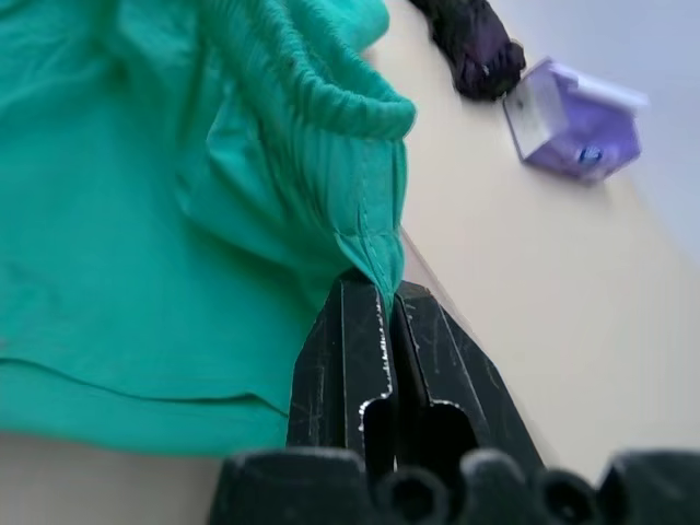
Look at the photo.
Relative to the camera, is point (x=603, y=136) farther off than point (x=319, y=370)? Yes
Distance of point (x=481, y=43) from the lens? It's 40.2 cm away.
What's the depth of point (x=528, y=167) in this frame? About 42.4 cm from the camera.
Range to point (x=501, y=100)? Somewhere near 44.5 cm.
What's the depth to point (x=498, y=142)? Somewhere near 42.1 cm.
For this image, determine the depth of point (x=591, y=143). Depth: 40.4 cm.
